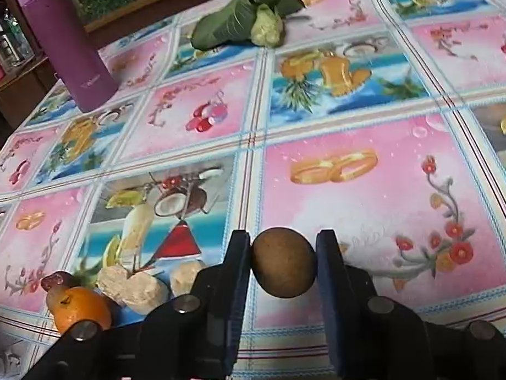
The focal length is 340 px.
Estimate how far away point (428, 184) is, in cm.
17.4
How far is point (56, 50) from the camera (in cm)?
34.2
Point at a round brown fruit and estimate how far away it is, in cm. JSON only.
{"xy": [282, 256], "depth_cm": 11.0}
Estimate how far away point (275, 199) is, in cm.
19.9
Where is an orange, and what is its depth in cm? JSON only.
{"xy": [78, 304], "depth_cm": 14.4}
